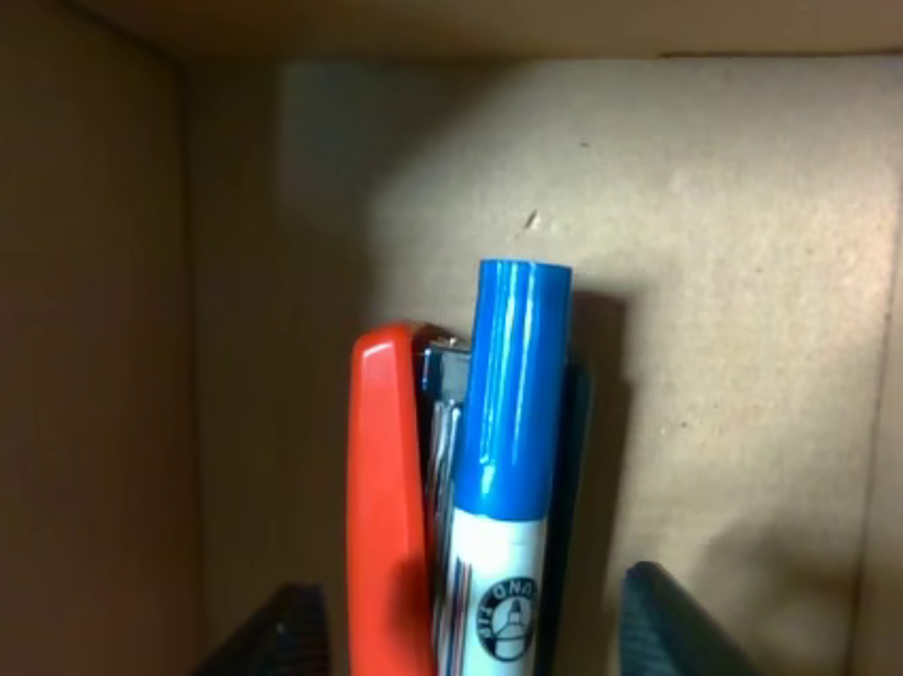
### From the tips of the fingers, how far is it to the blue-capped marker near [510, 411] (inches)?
The fingertips are 1.2 inches from the blue-capped marker near [510, 411].

